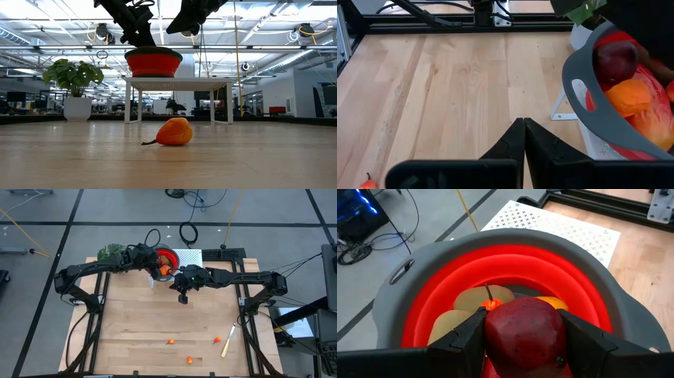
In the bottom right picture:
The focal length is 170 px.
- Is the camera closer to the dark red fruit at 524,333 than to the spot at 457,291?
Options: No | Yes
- Yes
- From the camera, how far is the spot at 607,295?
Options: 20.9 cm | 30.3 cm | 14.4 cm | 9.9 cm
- 14.4 cm
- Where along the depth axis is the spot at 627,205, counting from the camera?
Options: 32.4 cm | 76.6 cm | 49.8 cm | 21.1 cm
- 49.8 cm
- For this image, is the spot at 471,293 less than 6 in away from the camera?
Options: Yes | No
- No
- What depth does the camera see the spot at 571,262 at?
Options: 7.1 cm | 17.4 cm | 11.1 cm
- 17.4 cm
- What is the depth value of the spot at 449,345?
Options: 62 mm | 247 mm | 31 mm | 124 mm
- 62 mm
